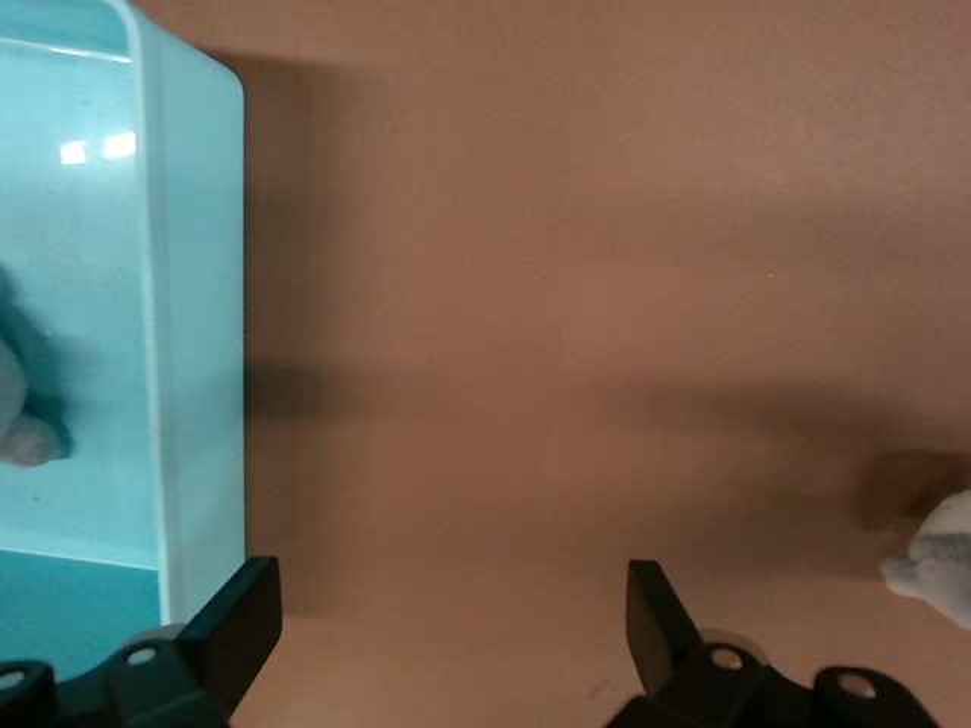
Which way must you shift to be aligned with the plush toy near (28,440): left or right? Tell me briefly.
Answer: left
In the direction the gripper is pointing, how far off is the plush toy near (28,440)? Tell me briefly.
Answer: Estimated 171 millimeters.
For the next grasp on the light blue container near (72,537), shift left or shift right? Tell me briefly.
Answer: Easy: left.
What's the along-axis gap between the gripper tips and the light blue container? Tell me briefly.
Answer: Close to 203 millimeters.
